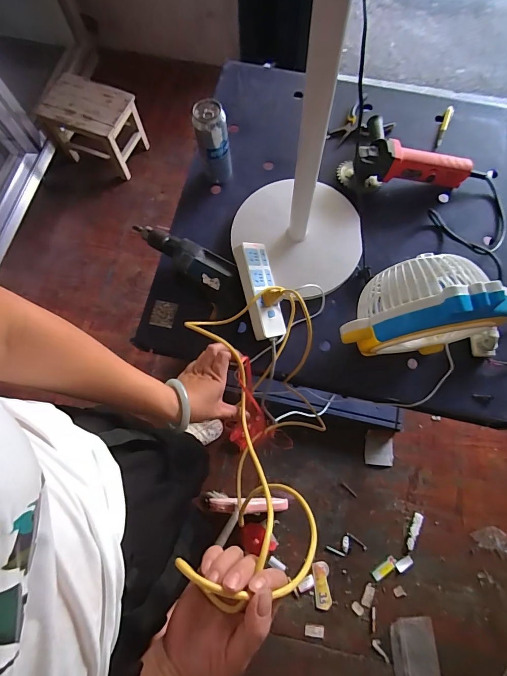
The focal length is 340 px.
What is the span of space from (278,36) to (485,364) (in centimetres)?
99.9

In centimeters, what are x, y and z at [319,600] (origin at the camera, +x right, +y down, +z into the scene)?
(21.0, 83.0, 108.9)

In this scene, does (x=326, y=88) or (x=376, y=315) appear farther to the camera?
(x=376, y=315)

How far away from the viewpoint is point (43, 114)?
4.344 feet

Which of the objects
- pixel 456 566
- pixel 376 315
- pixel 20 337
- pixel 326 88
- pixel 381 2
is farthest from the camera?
pixel 381 2

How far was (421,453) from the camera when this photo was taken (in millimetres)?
1223

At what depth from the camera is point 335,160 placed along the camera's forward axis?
0.81 meters

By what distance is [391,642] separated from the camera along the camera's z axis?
1.05 metres

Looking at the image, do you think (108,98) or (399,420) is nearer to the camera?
(399,420)

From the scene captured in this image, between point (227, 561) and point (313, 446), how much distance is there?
0.94m

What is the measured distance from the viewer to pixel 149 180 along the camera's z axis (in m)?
1.49

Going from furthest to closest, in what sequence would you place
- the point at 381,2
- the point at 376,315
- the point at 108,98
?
the point at 381,2 → the point at 108,98 → the point at 376,315

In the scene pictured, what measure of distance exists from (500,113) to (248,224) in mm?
702

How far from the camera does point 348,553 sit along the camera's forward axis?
111.9 cm

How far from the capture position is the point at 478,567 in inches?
43.79

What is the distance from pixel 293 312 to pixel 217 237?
22.6 centimetres

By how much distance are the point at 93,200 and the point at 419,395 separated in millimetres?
1548

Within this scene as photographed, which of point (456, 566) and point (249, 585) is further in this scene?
point (456, 566)

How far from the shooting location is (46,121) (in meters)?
1.34

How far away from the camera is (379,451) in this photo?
1195 mm

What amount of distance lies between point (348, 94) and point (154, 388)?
0.78m

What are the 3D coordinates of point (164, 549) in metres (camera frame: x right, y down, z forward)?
(-0.099, 0.235, 0.384)

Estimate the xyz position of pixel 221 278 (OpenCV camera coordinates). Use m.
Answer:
(-0.063, -0.115, 0.668)
